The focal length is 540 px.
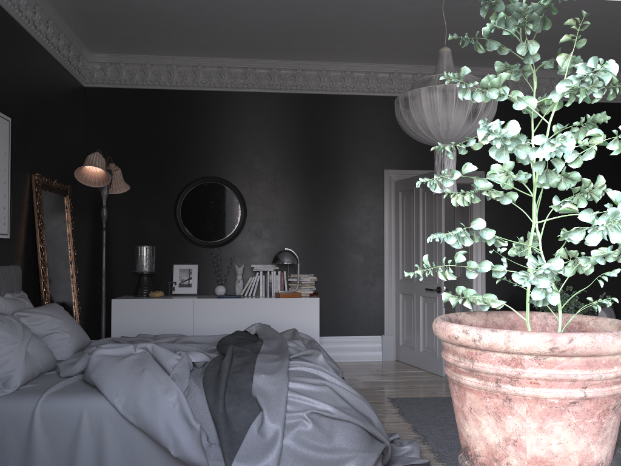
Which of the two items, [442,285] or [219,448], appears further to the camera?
[442,285]

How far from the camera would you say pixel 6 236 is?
461 cm

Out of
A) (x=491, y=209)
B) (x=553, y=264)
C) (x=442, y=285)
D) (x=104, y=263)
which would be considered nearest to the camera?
(x=553, y=264)

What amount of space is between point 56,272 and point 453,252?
9374mm

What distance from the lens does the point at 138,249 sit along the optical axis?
6556 mm

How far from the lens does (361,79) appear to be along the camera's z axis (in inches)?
280

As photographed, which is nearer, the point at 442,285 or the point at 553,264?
the point at 553,264

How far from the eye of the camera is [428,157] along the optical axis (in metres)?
7.24

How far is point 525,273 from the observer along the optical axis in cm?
89

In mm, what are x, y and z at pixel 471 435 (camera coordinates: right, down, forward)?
(296, 353, 990)

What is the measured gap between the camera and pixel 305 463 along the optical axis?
2.88m

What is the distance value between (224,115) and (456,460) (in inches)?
199

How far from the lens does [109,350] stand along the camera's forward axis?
339cm

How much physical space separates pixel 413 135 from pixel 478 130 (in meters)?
3.31

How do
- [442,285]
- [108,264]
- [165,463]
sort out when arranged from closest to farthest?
[165,463]
[442,285]
[108,264]

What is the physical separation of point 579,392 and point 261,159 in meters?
6.37

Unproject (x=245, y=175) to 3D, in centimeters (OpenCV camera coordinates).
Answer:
(-84, -89, 699)

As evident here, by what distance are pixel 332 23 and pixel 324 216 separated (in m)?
2.37

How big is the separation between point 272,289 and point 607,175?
16.1 ft

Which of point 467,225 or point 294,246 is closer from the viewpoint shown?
point 294,246

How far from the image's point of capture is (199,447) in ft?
9.35

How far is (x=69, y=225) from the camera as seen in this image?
6078 mm

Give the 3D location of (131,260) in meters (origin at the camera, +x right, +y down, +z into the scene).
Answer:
(-2.28, 0.21, 6.83)
